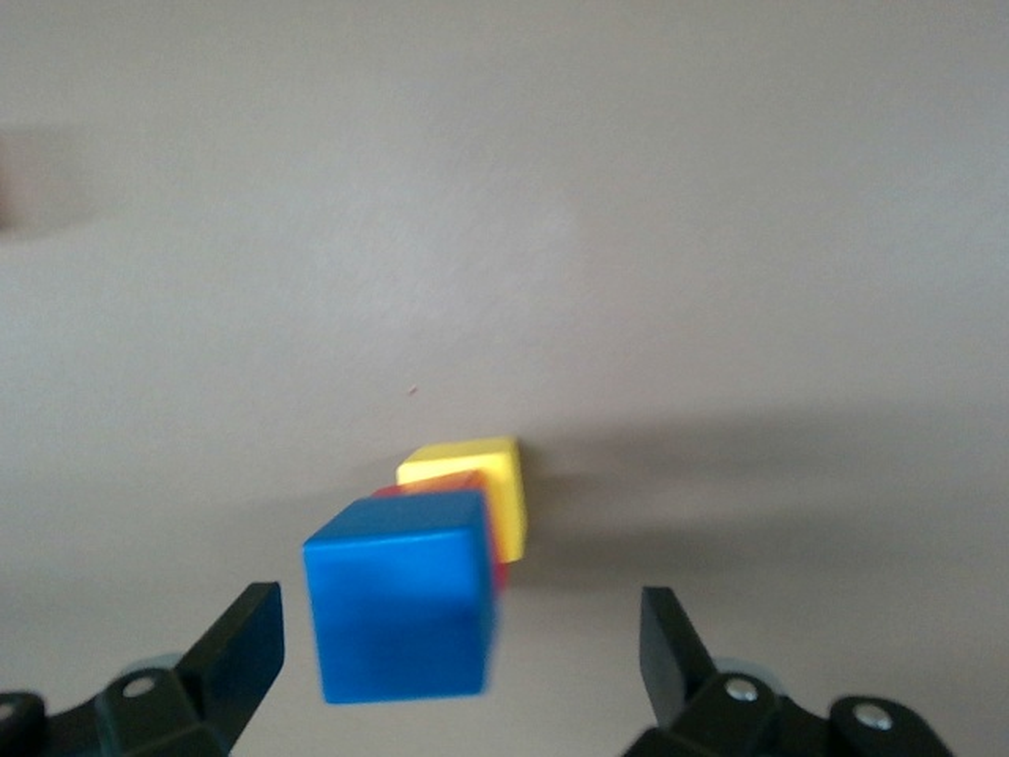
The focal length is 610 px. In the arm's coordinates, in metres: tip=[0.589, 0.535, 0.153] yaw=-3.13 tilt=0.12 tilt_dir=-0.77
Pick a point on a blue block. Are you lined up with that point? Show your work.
Blue block: at (398, 568)
Spot straight below the gripper: (468, 603)
Error right in the image ≈ -0.018 m
Error up in the image ≈ 0.011 m
Image right, in the arm's axes = (cos(yaw), sin(yaw)) = (cos(-3.13), sin(-3.13)) = (-1.000, -0.012)
Image up, in the arm's axes = (-sin(yaw), cos(yaw)) = (0.012, -1.000)
Move = error right × image right + error up × image up = -0.018 × (-1.000, -0.012) + 0.011 × (0.012, -1.000) = (0.018, -0.011) m
New position = tip + move = (0.589, 0.535) + (0.018, -0.011) = (0.607, 0.524) m
Length of the move = √(0.018² + (-0.011)²) = 0.021 m
Lined up (within 0.02 m)? 0.021 ≥ 0.02, so no
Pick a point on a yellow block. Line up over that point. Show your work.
Yellow block: at (489, 456)
Spot straight below the gripper: (468, 603)
Error right in the image ≈ -0.006 m, after correcting for the viewing angle (in raw pixels, the point is right of the landing spot)
Error up in the image ≈ 0.022 m
Image right, in the arm's axes = (cos(yaw), sin(yaw)) = (cos(-3.13), sin(-3.13)) = (-1.000, -0.012)
Image up, in the arm's axes = (-sin(yaw), cos(yaw)) = (0.012, -1.000)
Move = error right × image right + error up × image up = -0.006 × (-1.000, -0.012) + 0.022 × (0.012, -1.000) = (0.006, -0.022) m
New position = tip + move = (0.589, 0.535) + (0.006, -0.022) = (0.595, 0.513) m
Length of the move = √(0.006² + (-0.022)²) = 0.023 m
Lined up to begin with (within 0.02 m)? 0.023 ≥ 0.02, so no
